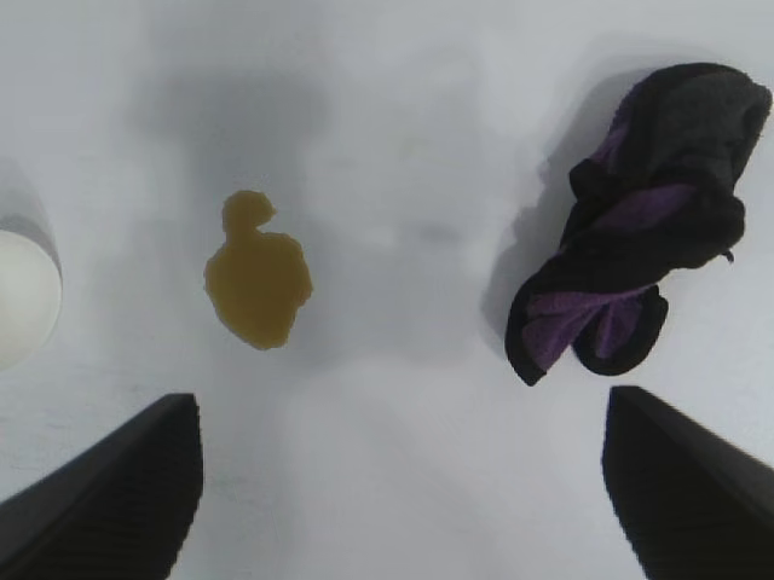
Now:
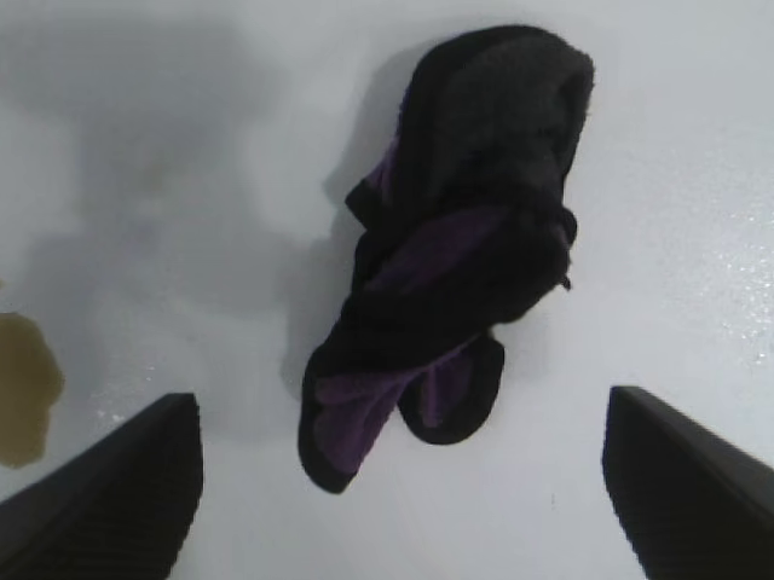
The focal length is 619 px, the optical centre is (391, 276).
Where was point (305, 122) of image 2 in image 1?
[530, 120]
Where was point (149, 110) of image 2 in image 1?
[412, 99]
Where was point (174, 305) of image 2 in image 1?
[405, 243]
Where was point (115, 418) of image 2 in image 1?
[345, 322]
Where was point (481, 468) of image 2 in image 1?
hidden
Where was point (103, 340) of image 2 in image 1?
[347, 263]
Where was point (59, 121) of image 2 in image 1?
[345, 100]
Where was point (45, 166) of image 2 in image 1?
[328, 131]
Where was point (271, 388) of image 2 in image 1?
[469, 316]
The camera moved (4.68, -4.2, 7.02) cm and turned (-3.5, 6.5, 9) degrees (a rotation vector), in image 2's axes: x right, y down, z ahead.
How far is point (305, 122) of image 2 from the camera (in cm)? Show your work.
Same point in image 1: (530, 120)
Lens distortion: small
Without the rotation = (530, 120) rotated by (3.5, -6.5, -9) degrees = (431, 68)
Disparity in x = 431 - 305 = 126 px
Pixels from centre = 431 - 391 = 40 px
Depth = (focal length · move right - pixels from centre · move ahead) / disparity = (619 · 4.68 - 40 · 7.02) / 126 = (2896.92 - 280.8) / 126 = 2616.12 / 126 = 20.8 cm
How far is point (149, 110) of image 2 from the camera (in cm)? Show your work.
Same point in image 1: (412, 99)
Lens distortion: small
Without the rotation = (412, 99) rotated by (3.5, -6.5, -9) degrees = (310, 61)
Disparity in x = 310 - 149 = 161 px
Pixels from centre = 310 - 391 = -81 px
Depth = (focal length · move right - pixels from centre · move ahead) / disparity = (619 · 4.68 - (-81) · 7.02) / 161 = (2896.92 - (-568.62)) / 161 = 3465.54 / 161 = 21.5 cm
